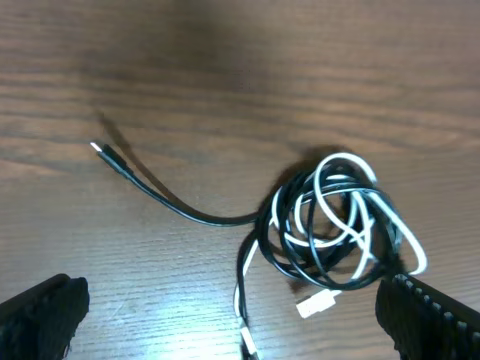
What is the distance that the fingertips are from the white plug near <318, 306> (cm)?
Answer: 16.1 centimetres
